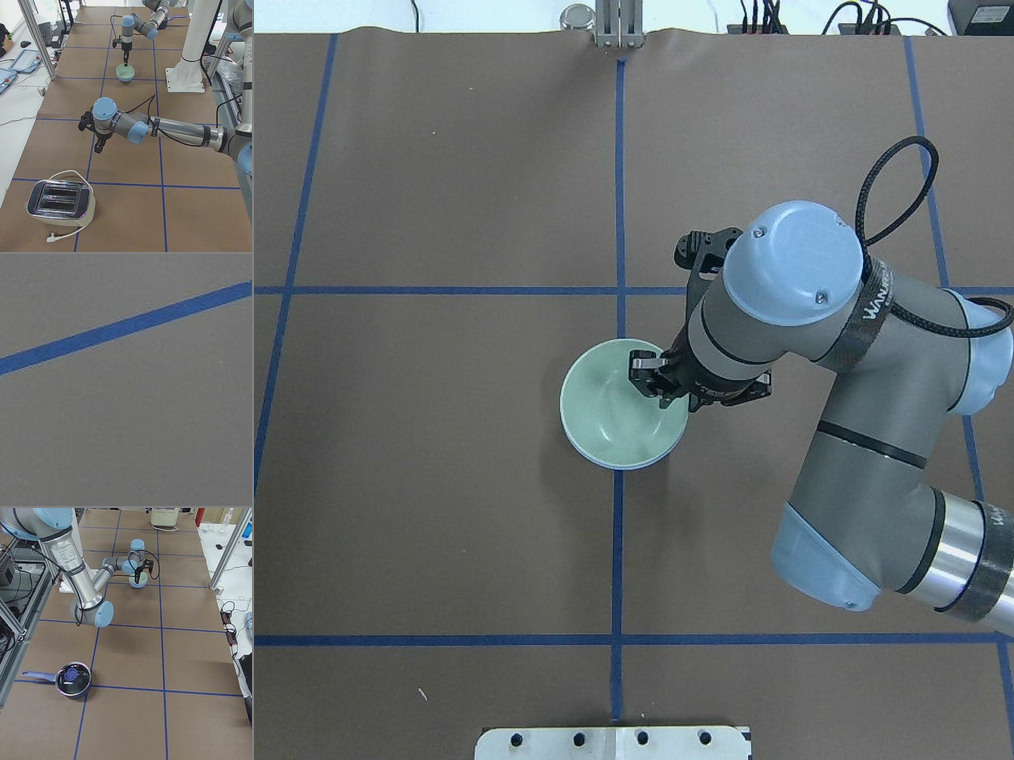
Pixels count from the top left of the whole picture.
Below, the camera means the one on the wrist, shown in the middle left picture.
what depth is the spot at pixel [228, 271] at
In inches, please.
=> 15.5 inches
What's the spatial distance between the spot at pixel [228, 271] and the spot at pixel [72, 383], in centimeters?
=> 12.8 centimeters
